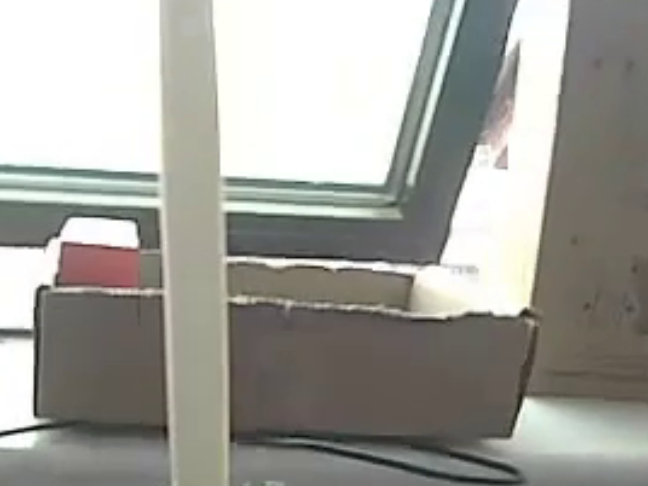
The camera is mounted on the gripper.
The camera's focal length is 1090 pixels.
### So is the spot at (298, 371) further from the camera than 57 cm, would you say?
No.

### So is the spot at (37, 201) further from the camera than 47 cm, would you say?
Yes.

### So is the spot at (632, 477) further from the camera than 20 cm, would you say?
Yes.

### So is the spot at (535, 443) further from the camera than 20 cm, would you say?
Yes.

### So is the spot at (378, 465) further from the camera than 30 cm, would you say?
Yes.

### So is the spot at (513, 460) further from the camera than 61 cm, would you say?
No.

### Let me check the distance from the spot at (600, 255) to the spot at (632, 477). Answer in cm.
10.9 cm.

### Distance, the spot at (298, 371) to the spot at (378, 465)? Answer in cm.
4.7 cm.

